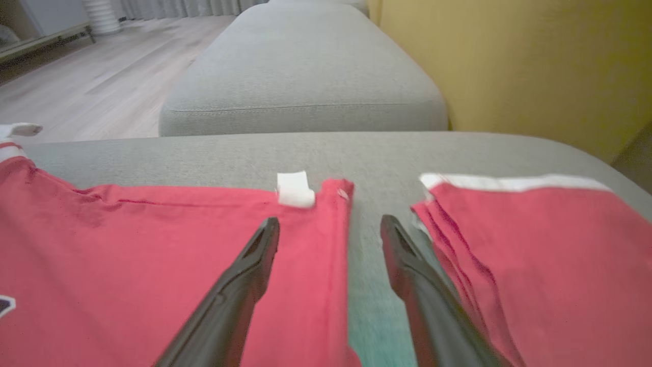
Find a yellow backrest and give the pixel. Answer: (509, 61)
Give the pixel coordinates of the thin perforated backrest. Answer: I can't find the thin perforated backrest in this picture.
